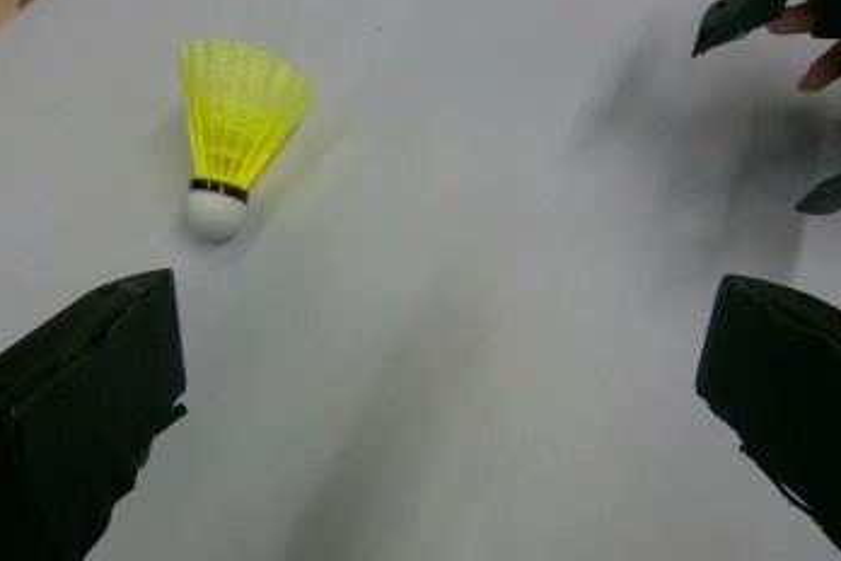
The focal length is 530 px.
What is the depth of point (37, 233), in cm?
24.4
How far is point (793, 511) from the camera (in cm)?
21.8
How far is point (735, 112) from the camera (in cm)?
30.8
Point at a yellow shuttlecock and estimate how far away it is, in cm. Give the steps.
Pixel: (247, 93)
Edges: (188, 140), (289, 135)
Size in the image = √((289 - 188)² + (140 - 135)²) = 101 px
Physical size ≈ 4.6 cm
Depth = focal length × physical size / size in the image = 530 × 4.6 / 101 = 24.1 cm
